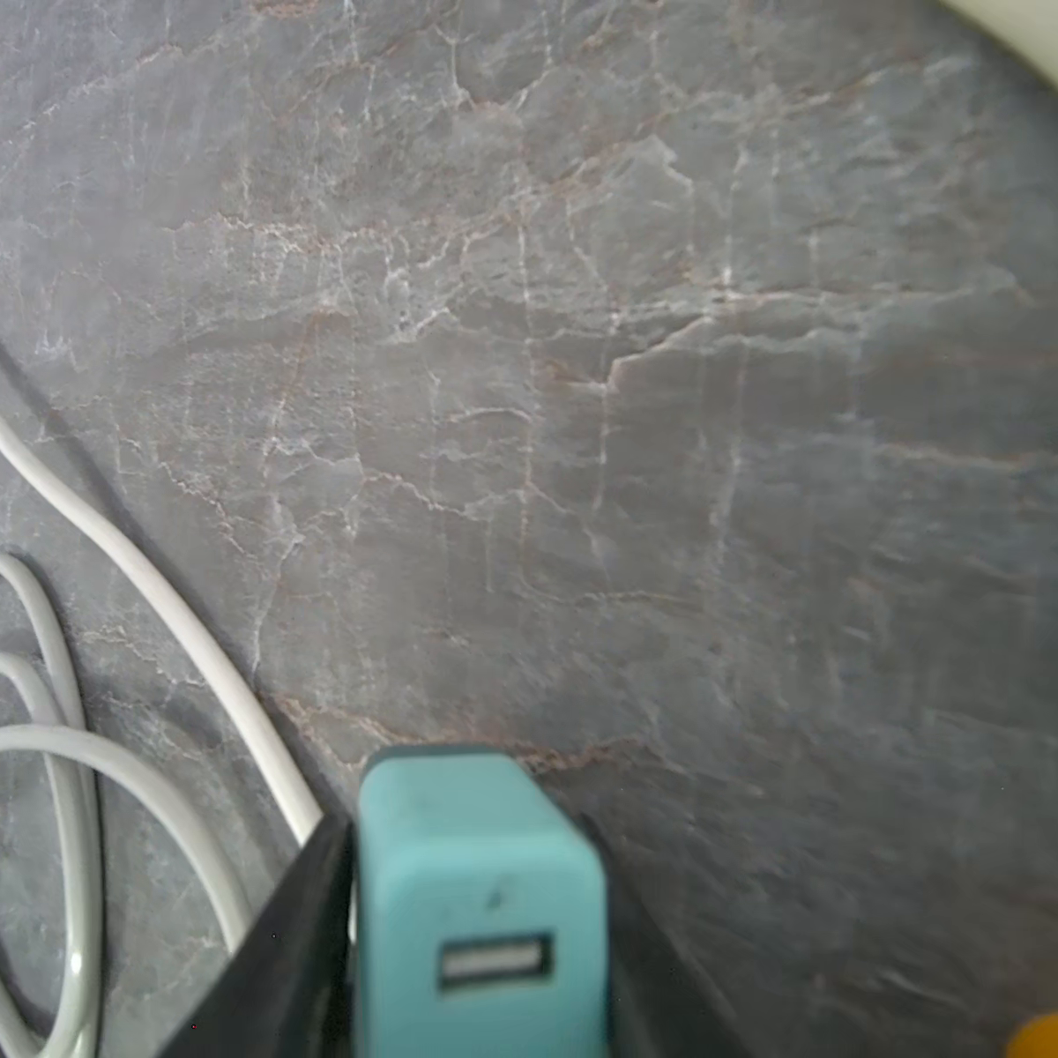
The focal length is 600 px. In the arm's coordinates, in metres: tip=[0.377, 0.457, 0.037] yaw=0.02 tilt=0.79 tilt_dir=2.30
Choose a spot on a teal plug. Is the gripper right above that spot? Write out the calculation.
Teal plug: at (481, 897)
Going straight down, the gripper lands at: (507, 806)
Error right in the image ~ 0.022 m (as if seen from straight overhead; perspective puts the point's pixel left of the landing spot)
Error up in the image ~ 0.010 m (as if seen from straight overhead; perspective puts the point's pixel below the landing spot)
Image right, in the arm's axes = (cos(yaw), sin(yaw)) = (cos(0.02), sin(0.02)) = (1.000, 0.020)
Image up, in the arm's axes = (-sin(yaw), cos(yaw)) = (-0.020, 1.000)
Move = error right * image right + error up * image up = 0.022 * (1.000, 0.020) + 0.010 * (-0.020, 1.000) = (0.022, 0.010) m
Target = tip + move = (0.377, 0.457) + (0.022, 0.010) = (0.399, 0.467) m
Length of the move = sqrt(0.022**2 + 0.010**2) = 0.024 m
Lined up (within 0.02 m)? 0.024 >= 0.02, so no
